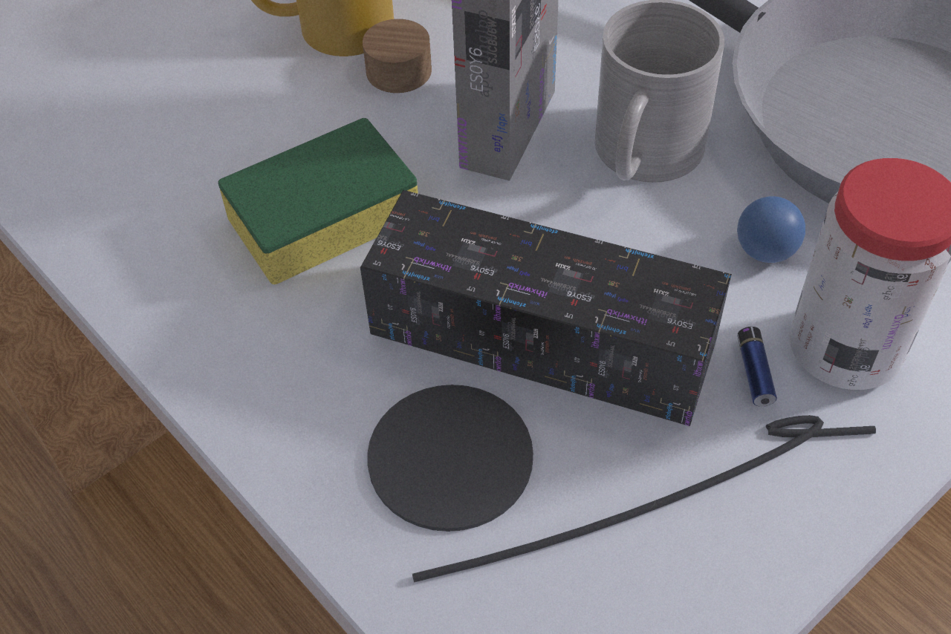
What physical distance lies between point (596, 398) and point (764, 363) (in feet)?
0.335

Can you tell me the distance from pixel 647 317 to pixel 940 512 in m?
1.076

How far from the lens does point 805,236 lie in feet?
2.594

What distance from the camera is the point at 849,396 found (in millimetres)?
713

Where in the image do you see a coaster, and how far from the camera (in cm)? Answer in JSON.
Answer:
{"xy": [450, 457], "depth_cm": 68.8}

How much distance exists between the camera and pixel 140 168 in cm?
84.4

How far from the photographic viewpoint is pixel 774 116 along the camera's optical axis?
0.855 meters

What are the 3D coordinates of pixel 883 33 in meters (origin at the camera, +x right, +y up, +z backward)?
(0.311, 0.216, -0.905)

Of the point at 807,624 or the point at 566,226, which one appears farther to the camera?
the point at 566,226

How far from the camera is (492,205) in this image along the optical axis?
0.814 metres

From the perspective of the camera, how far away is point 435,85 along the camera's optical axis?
890 millimetres

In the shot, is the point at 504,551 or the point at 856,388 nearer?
the point at 504,551

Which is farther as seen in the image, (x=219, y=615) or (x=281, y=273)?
(x=219, y=615)

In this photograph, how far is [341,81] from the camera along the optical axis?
895mm

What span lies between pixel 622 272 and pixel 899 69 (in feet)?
1.116

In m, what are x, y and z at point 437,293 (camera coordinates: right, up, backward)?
(-0.022, 0.014, -0.689)

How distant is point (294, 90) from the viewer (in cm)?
89.0

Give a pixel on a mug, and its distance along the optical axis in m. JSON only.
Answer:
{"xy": [657, 99], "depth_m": 0.764}

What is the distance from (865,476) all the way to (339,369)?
317 millimetres
